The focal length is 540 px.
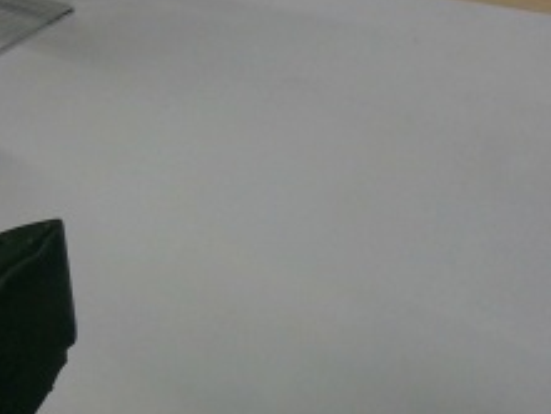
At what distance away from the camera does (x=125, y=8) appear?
0.40 m

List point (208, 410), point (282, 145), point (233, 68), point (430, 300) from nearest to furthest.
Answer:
1. point (208, 410)
2. point (430, 300)
3. point (282, 145)
4. point (233, 68)

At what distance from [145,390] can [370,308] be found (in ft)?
0.28

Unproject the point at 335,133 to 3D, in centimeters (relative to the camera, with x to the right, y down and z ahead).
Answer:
(3.1, -3.8, 27.7)

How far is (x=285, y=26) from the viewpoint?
0.36 metres

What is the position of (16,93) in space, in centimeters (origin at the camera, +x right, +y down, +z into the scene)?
(-15.6, -6.8, 32.7)

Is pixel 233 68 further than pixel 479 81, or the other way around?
pixel 233 68

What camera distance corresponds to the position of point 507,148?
260 mm

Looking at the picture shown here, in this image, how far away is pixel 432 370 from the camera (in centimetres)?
18.5

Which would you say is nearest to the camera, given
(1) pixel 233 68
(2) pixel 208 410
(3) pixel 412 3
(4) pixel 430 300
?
(2) pixel 208 410

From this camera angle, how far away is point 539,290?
0.665 ft

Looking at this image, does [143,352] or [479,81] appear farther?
[479,81]

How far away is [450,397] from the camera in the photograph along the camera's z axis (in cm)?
17.8

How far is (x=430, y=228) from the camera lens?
22.8 centimetres

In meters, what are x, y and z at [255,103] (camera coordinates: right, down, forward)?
(-0.011, -0.057, 0.301)

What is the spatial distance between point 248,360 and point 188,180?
101 mm

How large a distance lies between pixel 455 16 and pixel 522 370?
0.25 m

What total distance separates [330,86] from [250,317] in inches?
6.13

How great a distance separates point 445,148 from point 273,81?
0.357ft

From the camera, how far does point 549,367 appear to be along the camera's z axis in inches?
7.15

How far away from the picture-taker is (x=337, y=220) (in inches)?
9.28

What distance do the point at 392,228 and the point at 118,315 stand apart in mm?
117

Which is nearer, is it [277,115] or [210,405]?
[210,405]
